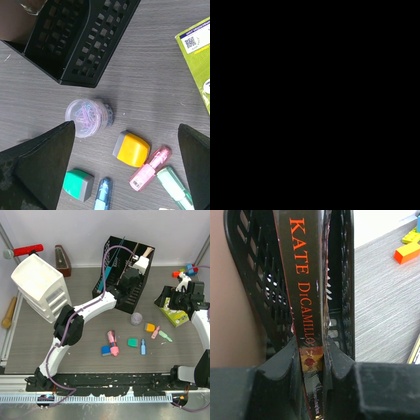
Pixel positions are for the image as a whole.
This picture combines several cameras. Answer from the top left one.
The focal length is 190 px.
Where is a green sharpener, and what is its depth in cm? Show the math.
Pixel: (78, 184)
Opposite edges: (73, 197), (83, 171)
Size in pixels = √((83 − 73)² + (197 − 171)²) = 28 px
Physical size ≈ 4.8 cm
Depth = focal length × physical size ÷ size in pixels = 190 × 4.8 ÷ 28 = 32.6 cm
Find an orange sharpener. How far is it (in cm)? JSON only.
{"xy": [132, 148], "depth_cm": 28.9}
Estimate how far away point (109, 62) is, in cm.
32.7
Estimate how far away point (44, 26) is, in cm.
30.6
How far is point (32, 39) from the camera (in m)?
0.287
